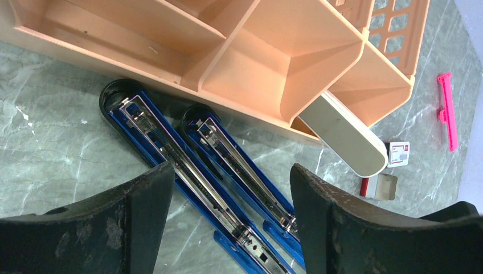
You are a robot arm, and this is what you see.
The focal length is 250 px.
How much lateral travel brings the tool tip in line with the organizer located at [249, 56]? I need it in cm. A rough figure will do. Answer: right by 1
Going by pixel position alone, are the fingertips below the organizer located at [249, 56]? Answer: Yes.
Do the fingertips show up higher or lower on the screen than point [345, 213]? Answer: Higher.
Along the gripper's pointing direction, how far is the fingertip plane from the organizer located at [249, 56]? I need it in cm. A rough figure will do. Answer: 8
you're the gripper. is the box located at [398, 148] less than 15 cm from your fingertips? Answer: No.
